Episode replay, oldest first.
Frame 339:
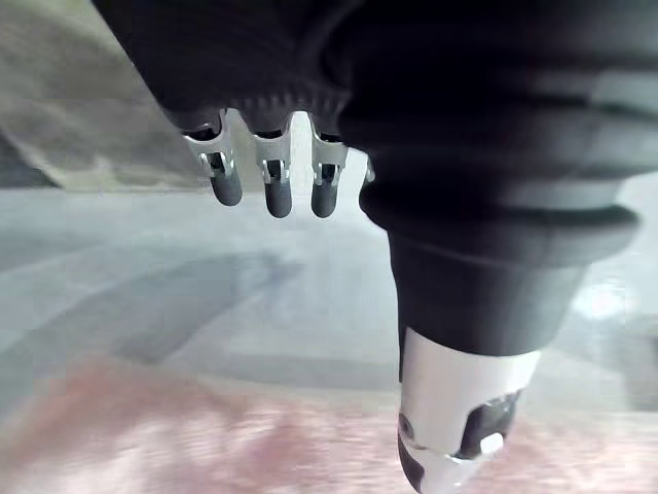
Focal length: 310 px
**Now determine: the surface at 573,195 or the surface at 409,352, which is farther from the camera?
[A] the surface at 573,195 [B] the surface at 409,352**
[B] the surface at 409,352

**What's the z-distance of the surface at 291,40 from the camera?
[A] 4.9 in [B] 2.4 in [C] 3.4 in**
[B] 2.4 in

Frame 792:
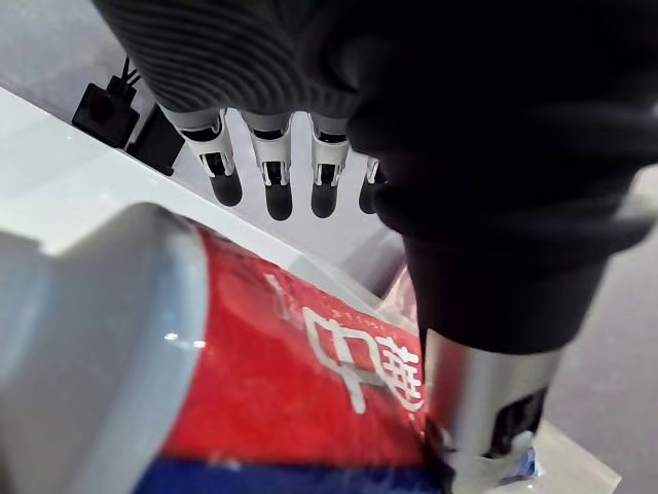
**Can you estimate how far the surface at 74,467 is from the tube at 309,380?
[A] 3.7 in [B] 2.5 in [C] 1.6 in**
[C] 1.6 in

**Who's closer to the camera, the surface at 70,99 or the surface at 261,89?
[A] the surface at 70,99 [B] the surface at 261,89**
[B] the surface at 261,89

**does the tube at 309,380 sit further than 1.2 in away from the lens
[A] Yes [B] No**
[A] Yes

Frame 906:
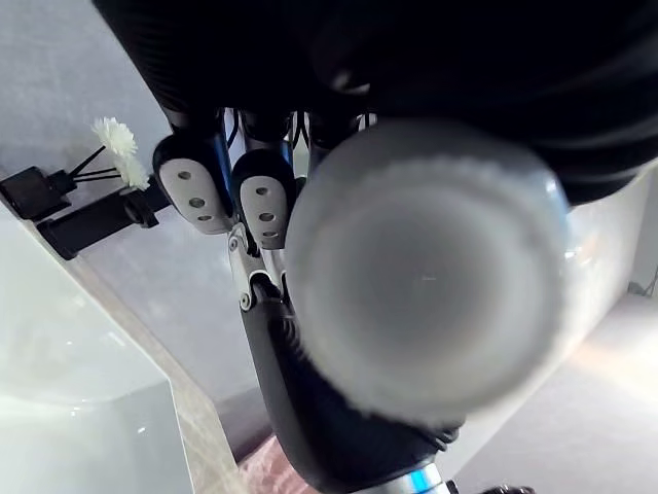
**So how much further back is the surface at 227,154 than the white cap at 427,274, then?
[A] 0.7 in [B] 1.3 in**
[B] 1.3 in

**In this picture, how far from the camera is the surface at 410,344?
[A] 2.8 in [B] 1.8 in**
[A] 2.8 in

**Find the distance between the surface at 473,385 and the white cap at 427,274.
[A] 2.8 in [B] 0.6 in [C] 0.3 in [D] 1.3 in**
[D] 1.3 in

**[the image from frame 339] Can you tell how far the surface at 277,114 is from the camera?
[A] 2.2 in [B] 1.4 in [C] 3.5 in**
[C] 3.5 in

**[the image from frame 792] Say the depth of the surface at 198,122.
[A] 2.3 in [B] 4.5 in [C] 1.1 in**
[B] 4.5 in

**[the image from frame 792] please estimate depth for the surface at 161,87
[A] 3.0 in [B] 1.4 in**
[A] 3.0 in

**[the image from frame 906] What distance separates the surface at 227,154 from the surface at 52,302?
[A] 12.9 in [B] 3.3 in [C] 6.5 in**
[A] 12.9 in

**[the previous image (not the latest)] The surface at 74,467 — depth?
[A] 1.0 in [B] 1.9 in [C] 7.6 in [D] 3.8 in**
[B] 1.9 in

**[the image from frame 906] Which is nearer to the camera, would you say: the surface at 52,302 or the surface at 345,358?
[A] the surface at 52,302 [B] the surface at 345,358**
[B] the surface at 345,358

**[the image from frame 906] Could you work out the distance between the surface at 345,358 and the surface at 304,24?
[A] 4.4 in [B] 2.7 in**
[B] 2.7 in

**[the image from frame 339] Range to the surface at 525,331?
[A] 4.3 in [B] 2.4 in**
[B] 2.4 in

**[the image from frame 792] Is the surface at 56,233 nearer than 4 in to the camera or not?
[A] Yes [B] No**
[B] No

